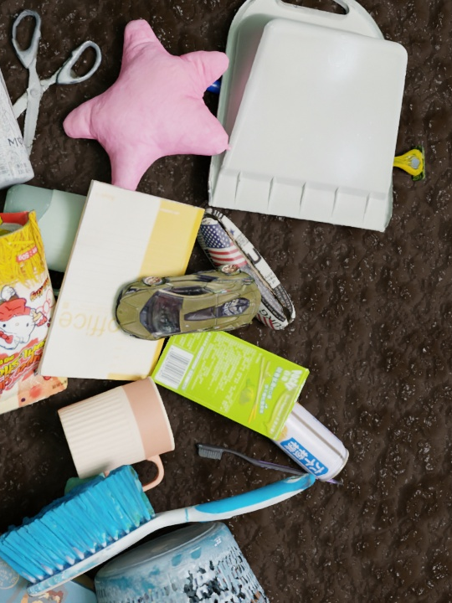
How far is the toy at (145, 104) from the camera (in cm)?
83.3
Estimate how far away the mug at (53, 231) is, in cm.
81.5
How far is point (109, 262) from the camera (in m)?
0.80
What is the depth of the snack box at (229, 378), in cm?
84.9
